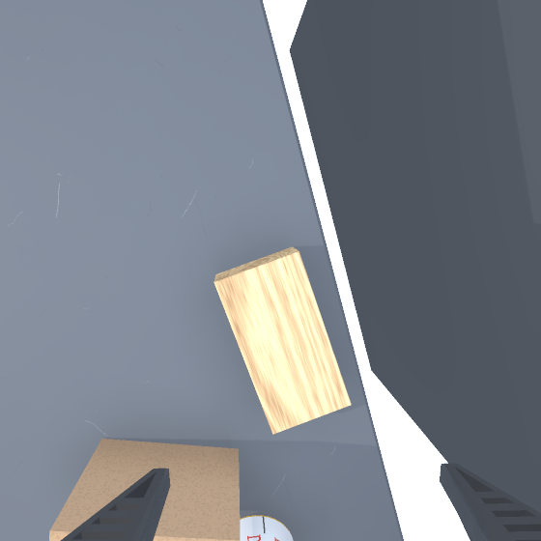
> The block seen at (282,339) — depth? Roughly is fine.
Approx. 9 inches
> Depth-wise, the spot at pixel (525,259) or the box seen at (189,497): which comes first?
The box seen at (189,497)
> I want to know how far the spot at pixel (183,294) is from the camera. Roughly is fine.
Approx. 9 inches
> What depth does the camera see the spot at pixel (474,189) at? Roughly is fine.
Approx. 18 inches
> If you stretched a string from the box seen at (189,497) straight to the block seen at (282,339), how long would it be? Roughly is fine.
Approx. 4 inches
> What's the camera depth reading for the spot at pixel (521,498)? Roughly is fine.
Approx. 22 inches
